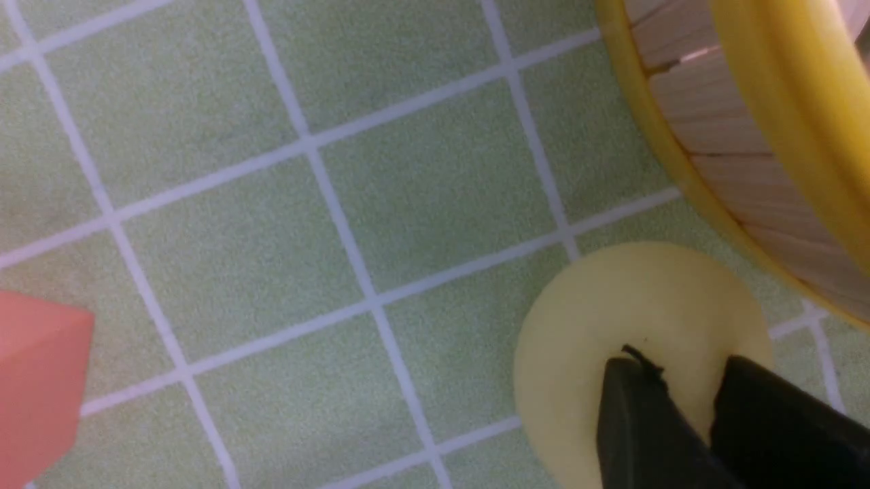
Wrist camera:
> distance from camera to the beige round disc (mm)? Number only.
113
